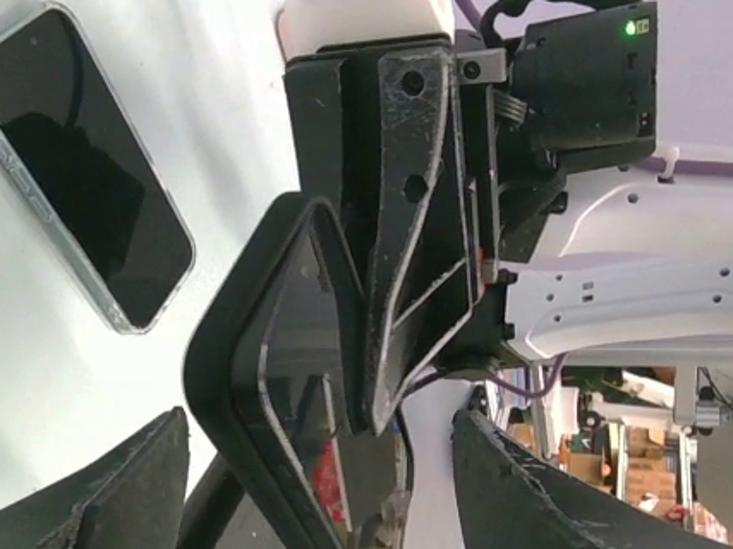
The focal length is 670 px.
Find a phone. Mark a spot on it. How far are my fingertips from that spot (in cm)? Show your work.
Where the fingertips would meet: pixel (316, 424), depth ≈ 14.9 cm
Phone: pixel (35, 91), depth ≈ 28.5 cm
Forward = object depth - fingertip depth = 28.5 - 14.9 = 13.6 cm
Right of the fingertips ≈ -12.2 cm
Down from the fingertips ≈ -12.6 cm
Straight-line distance = √(forward² + right² + down²) = √(13.6² + (-12.2)² + (-12.6)²) = 22.2 cm
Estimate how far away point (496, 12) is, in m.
0.297
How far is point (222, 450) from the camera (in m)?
0.162
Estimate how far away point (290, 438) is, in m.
0.166
